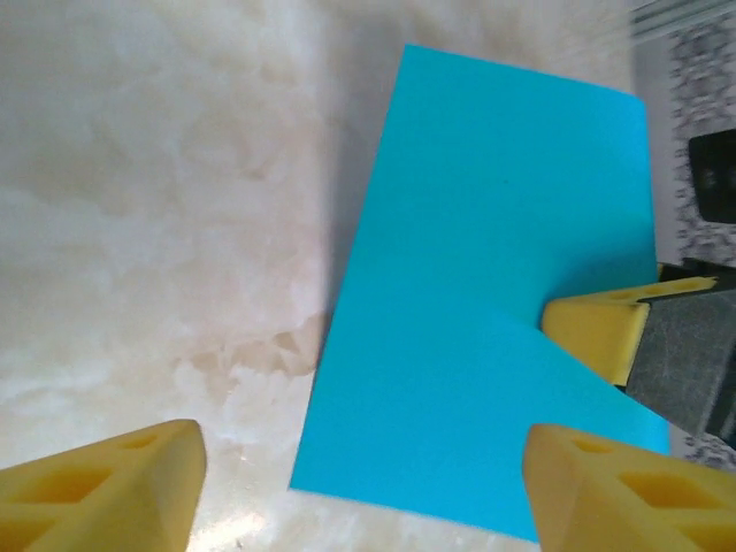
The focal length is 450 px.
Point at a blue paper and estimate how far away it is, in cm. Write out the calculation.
Pixel: (510, 196)
Opposite edges: (466, 522), (566, 81)
Apparent span = sqrt((566 - 466)^2 + (522 - 81)^2) = 452 px
Physical span ≈ 19.4 cm
Distance from the camera = focal length * physical span / apparent span = 450 * 19.4 / 452 = 19.3 cm
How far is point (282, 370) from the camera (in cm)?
19.1
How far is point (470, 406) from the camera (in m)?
0.189
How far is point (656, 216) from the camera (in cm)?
67.4
